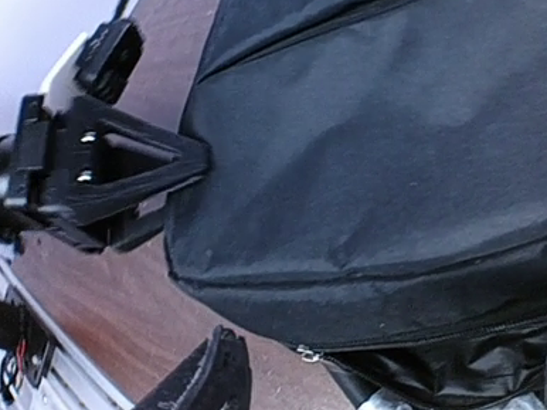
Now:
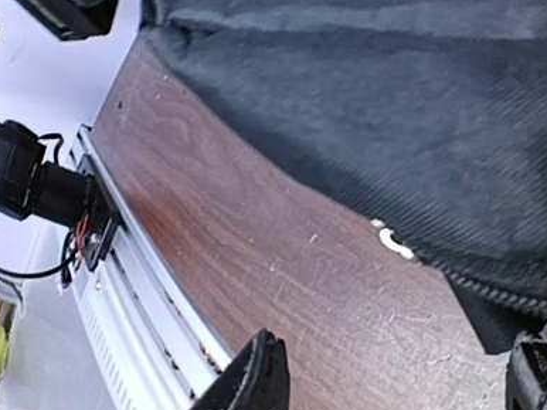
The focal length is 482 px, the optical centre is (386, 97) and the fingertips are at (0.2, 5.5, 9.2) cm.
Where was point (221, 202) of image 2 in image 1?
[147, 323]
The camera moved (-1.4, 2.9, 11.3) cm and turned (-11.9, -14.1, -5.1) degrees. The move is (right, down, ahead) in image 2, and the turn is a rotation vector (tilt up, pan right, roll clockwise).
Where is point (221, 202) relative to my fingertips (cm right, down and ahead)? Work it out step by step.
In image 1: (147, 323)
Lens distortion: too large to triangulate
Depth by eye ~ 30.0 cm
Right of the camera ~ -10.9 cm
Down from the camera ~ 6.9 cm
From the fingertips = (right, down, depth) - fingertips = (-10.9, 6.9, 30.0) - (0.2, 5.5, 9.2) = (-11.1, 1.4, 20.8) cm
Between the fingers? no
